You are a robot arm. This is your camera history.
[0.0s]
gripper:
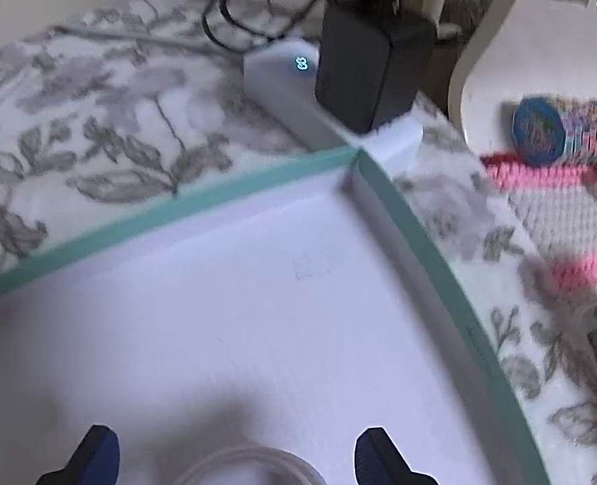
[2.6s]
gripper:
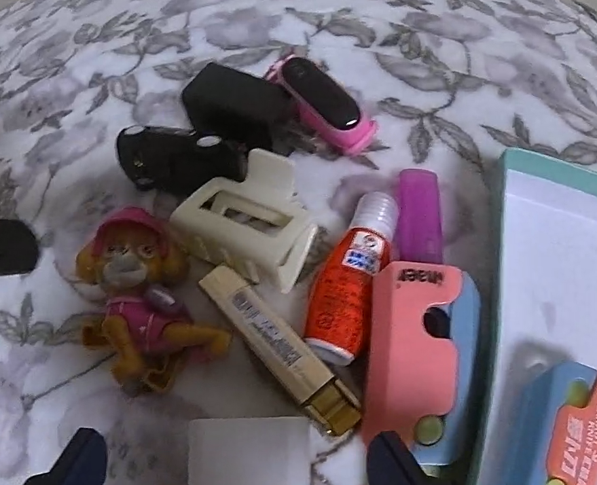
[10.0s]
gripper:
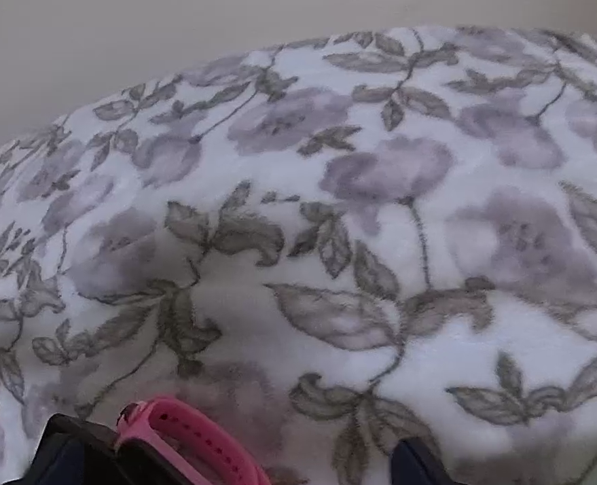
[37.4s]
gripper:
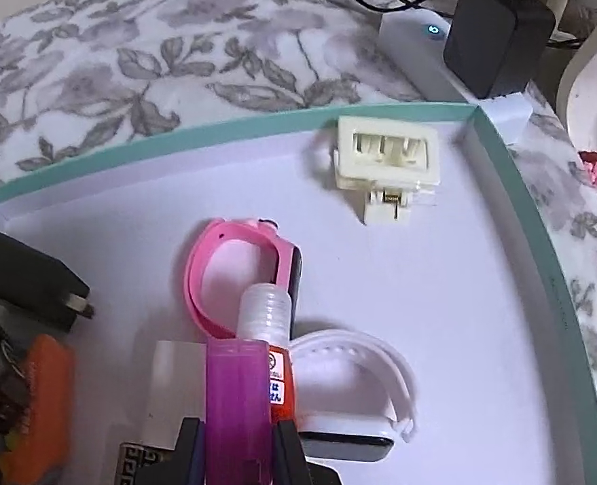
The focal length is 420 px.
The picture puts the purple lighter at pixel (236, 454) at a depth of 10.6 cm.
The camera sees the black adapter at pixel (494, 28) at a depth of 18.1 cm.
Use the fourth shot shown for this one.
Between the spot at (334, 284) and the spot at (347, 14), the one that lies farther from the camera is the spot at (347, 14).
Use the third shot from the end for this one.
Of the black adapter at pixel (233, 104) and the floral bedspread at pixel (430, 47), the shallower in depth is the black adapter.
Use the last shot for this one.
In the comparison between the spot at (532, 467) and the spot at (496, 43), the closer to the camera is the spot at (532, 467).
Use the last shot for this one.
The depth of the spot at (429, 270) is 19.7 cm.
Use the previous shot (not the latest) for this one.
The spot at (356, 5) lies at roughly 29.8 cm from the camera.
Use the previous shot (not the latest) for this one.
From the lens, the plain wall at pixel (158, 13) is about 30.3 cm away.
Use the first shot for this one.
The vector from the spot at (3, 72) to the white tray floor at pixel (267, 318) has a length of 33.4 cm.
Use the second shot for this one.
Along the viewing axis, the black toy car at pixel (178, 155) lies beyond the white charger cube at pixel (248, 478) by 7.0 cm.
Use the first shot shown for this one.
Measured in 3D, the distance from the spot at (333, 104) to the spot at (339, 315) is 11.0 cm.
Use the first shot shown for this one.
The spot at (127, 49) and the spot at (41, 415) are 28.2 cm apart.
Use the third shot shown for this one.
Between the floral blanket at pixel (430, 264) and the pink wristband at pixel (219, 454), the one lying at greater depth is the floral blanket.
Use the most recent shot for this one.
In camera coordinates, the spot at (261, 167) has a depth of 22.4 cm.
